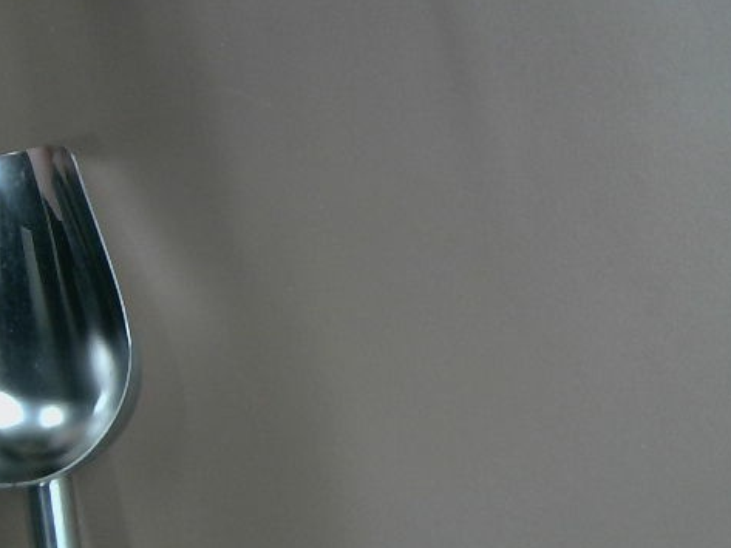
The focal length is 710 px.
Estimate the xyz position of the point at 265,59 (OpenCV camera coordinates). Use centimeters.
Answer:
(-4.5, -9.8, 32.9)

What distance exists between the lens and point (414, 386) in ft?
1.074

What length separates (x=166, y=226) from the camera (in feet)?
1.105

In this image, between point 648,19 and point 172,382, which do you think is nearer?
point 648,19

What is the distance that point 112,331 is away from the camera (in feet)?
1.032

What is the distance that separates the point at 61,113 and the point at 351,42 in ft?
0.455

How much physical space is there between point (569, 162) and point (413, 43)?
0.088 m

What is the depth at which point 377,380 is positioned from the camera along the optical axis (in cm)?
32.9

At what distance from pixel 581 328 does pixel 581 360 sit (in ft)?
0.049

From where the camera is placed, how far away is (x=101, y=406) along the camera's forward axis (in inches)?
12.46

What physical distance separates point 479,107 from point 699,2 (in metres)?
0.106

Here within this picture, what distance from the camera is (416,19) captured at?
321 mm

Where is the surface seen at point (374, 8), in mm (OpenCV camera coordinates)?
(4, -120, 323)

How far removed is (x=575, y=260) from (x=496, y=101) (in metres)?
0.080

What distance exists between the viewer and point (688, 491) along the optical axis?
1.035 ft

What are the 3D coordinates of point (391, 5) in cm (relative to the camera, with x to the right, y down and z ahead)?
(1.2, -12.1, 32.2)

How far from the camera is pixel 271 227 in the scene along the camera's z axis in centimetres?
33.2

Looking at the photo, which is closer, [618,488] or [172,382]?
[618,488]

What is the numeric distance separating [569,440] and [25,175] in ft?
0.895

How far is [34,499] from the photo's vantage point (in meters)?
0.302
